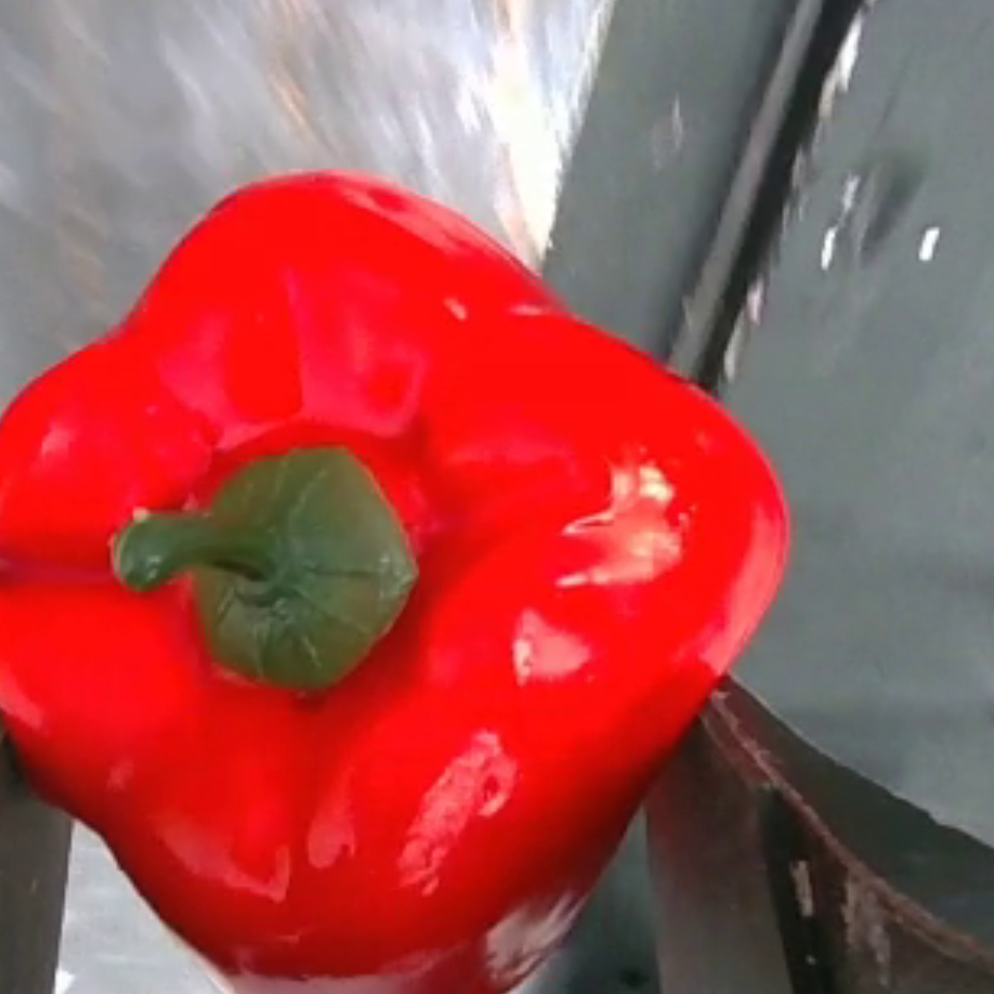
**How far should the jaws open to grab the red pepper at (362, 570) in cm? Reply in plain English.**
The real width of the red pepper at (362, 570) is roughly 6.6 cm.

**I'd like the distance from the camera to the red pepper at (362, 570). Measure in cm. Reply in plain English.**
From where the picture was taken, the red pepper at (362, 570) is about 10.1 cm away.

